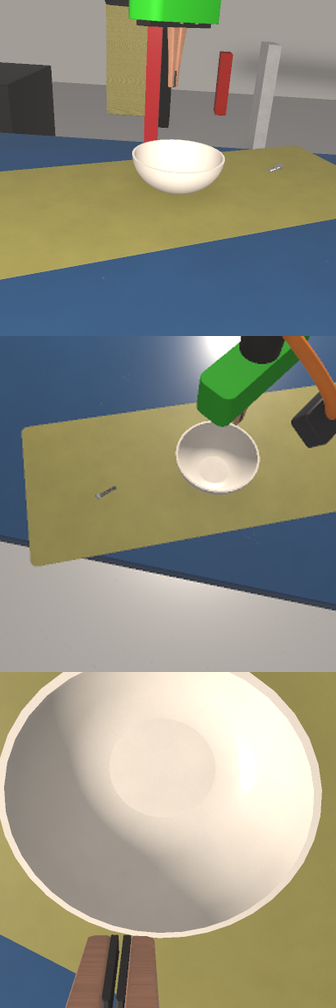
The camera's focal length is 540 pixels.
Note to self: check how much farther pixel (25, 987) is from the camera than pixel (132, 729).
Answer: 0.089 metres
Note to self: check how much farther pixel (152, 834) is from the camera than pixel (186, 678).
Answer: 0.048 metres
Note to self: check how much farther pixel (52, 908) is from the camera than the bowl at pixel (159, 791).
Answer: 0.042 metres
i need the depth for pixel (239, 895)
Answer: 0.242 metres
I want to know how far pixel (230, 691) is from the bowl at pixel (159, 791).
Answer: 0.061 metres
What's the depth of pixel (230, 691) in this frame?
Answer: 0.213 metres
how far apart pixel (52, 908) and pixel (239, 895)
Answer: 0.110 metres
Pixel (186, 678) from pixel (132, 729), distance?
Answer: 0.036 metres
